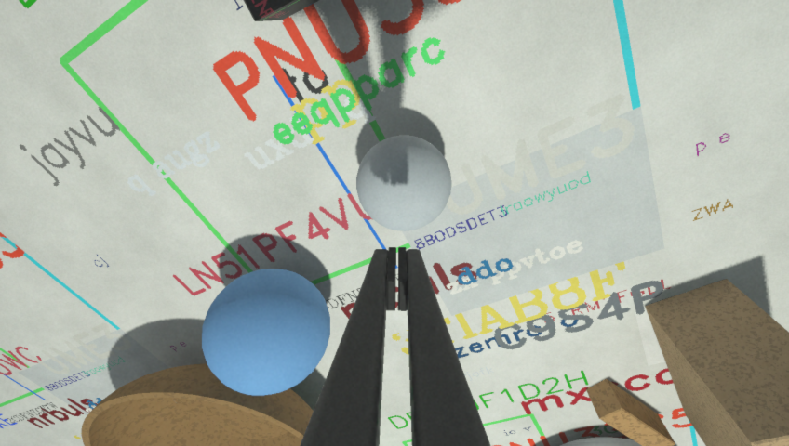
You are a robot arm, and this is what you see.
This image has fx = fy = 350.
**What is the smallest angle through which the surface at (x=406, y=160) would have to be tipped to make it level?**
50°

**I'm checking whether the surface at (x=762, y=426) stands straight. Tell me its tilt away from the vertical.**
0°

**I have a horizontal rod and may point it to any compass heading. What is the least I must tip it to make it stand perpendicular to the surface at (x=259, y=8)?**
89°

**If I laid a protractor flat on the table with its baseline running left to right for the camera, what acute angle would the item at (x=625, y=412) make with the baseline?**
38°

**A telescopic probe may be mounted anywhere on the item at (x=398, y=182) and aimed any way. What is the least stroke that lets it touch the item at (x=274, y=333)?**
5.8 centimetres

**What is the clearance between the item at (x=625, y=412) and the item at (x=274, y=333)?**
19.4 centimetres

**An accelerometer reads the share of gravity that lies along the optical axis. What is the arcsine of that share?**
59°

